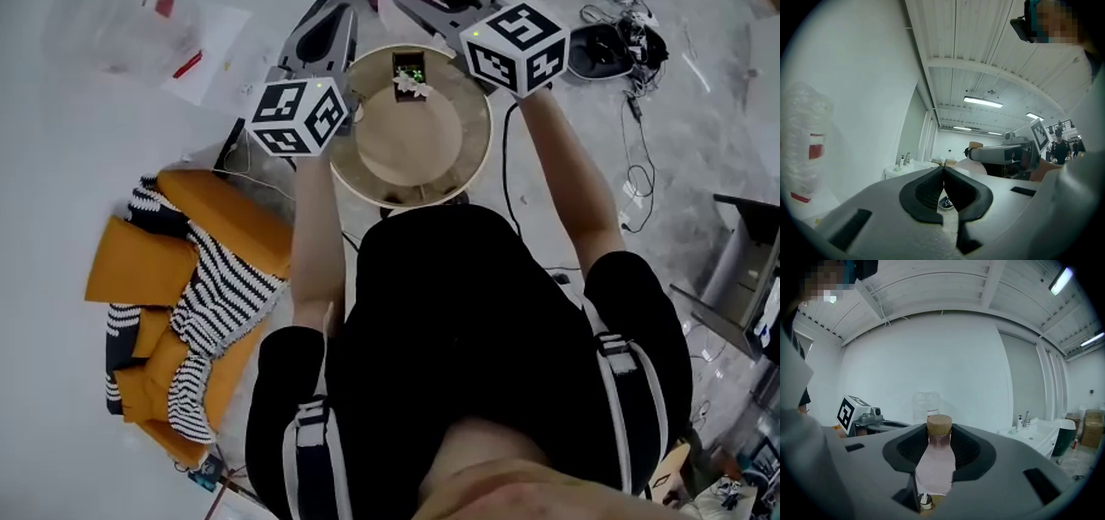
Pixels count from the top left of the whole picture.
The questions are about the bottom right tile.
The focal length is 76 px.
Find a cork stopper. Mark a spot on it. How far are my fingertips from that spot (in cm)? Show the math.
Where the fingertips would meet: pixel (936, 423), depth ≈ 10.7 cm
Cork stopper: pixel (940, 425), depth ≈ 9.0 cm
Forward = object depth - fingertip depth = 9.0 - 10.7 = -1.7 cm
Right of the fingertips ≈ 0.5 cm
Down from the fingertips ≈ -0.6 cm
Distance = √(forward² + right² + down²) = √((-1.7)² + 0.5² + (-0.6)²) = 1.9 cm
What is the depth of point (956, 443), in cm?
8.7
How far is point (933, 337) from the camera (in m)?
0.989
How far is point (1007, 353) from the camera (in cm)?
102.8
